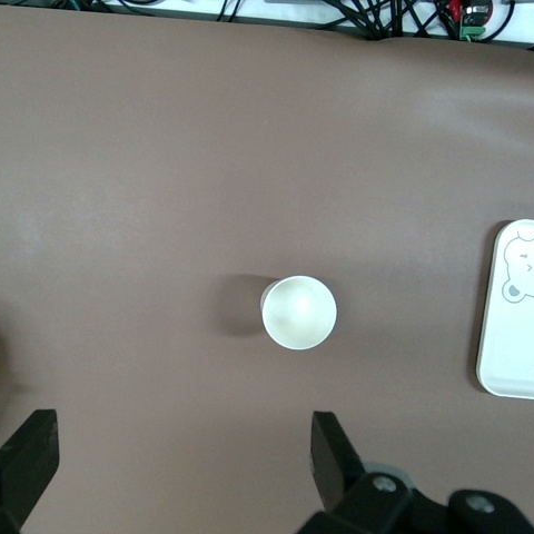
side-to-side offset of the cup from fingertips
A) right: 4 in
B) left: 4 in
A
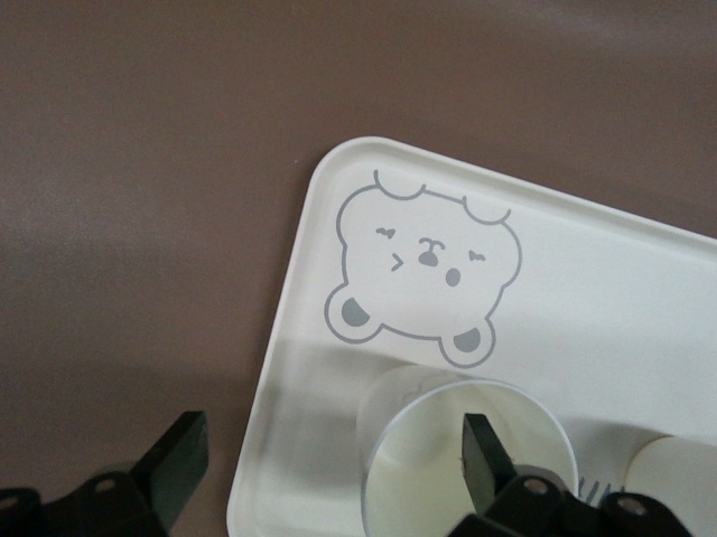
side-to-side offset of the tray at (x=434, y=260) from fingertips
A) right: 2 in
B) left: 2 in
A
